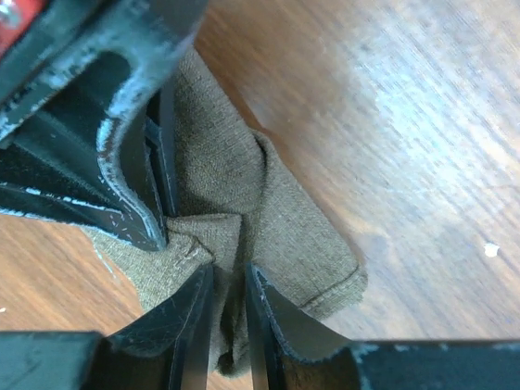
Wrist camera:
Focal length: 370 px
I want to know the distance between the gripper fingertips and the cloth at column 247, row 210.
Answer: 26 mm.
